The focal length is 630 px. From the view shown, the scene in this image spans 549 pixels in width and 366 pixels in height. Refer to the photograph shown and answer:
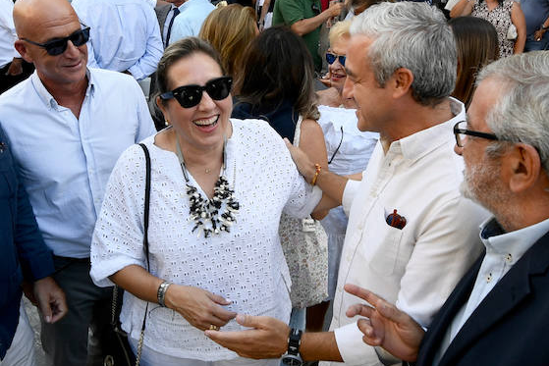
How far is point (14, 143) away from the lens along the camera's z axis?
2.45 metres

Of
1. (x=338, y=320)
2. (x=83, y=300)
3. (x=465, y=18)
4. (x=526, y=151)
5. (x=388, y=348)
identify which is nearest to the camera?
(x=526, y=151)

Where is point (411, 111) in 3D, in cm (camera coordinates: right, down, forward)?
(39, -21, 189)

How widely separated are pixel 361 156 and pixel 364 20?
1038 mm

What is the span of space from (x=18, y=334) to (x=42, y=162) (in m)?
0.68

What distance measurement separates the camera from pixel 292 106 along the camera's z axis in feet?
9.55

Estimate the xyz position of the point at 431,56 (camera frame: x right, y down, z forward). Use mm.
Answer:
(447, -367, 1858)

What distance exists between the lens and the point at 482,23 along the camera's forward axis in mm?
3197

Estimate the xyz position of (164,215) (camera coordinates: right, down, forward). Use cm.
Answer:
(-37, 11, 207)

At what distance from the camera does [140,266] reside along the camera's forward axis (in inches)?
83.7

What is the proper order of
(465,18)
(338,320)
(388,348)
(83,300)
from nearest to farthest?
1. (388,348)
2. (338,320)
3. (83,300)
4. (465,18)

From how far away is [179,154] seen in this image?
2.15 m

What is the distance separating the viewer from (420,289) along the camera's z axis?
1733mm

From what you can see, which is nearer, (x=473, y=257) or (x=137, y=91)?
(x=473, y=257)

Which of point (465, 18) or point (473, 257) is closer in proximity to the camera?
point (473, 257)

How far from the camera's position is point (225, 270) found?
2.12 metres

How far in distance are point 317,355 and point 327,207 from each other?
742 millimetres

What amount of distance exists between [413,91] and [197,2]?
4.51 meters

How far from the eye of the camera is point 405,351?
5.48 feet

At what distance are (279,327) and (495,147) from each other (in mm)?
856

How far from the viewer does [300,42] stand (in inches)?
114

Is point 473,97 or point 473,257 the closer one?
point 473,97

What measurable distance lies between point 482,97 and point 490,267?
1.30ft
